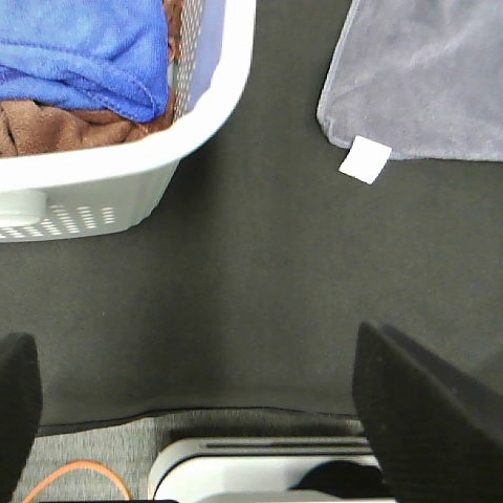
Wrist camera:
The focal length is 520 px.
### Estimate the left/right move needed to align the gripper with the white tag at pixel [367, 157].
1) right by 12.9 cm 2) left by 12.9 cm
1)

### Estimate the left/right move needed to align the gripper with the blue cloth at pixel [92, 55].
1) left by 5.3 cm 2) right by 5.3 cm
1)

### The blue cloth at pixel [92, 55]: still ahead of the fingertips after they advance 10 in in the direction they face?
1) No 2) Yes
1)

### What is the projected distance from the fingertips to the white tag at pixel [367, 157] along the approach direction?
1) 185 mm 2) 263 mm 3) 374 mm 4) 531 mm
2)

